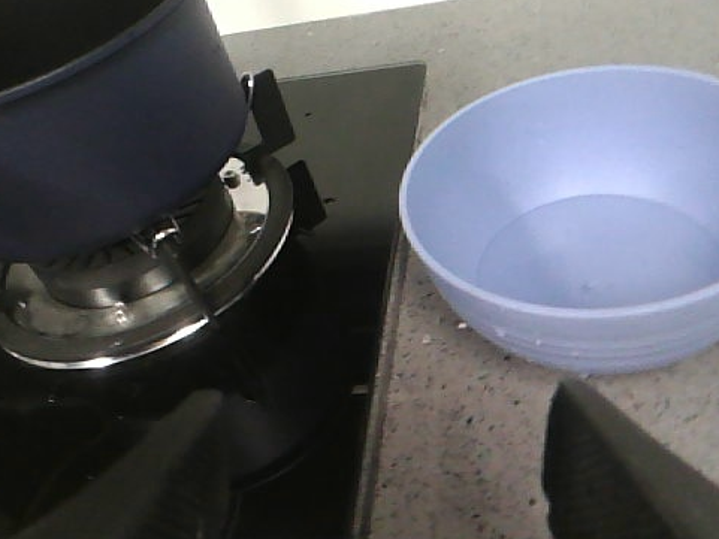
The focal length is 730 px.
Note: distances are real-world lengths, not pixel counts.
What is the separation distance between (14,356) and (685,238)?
33.3 cm

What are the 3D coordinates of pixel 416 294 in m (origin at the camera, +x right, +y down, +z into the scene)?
(0.027, 0.012, 0.353)

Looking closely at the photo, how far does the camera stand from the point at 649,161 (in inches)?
13.30

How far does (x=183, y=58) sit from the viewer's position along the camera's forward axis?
12.42 inches

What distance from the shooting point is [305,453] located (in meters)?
0.30

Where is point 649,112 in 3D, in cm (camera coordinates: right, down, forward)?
(13.2, -7.1, 32.7)

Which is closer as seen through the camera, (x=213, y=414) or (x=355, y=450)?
(x=213, y=414)

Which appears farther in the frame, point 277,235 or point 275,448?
point 277,235

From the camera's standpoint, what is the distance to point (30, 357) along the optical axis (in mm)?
374

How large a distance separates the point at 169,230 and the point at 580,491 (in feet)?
0.82

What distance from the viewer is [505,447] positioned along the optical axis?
0.28 metres

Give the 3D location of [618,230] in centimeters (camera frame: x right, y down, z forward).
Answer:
(12.2, -1.8, 34.0)

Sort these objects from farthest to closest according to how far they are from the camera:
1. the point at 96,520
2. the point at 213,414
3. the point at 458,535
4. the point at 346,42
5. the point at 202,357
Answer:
1. the point at 346,42
2. the point at 202,357
3. the point at 458,535
4. the point at 213,414
5. the point at 96,520

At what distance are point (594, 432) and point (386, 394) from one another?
22.5 centimetres

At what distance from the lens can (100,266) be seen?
0.36 metres

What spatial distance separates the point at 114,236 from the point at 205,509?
0.24 meters

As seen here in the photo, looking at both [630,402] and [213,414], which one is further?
[630,402]

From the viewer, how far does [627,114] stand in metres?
0.34

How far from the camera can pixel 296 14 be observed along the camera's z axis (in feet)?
1.97

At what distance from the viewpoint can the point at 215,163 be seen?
34.6cm

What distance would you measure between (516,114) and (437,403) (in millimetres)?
138

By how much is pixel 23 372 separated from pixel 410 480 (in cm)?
21.0

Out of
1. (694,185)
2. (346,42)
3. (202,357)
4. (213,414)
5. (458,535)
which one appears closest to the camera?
(213,414)
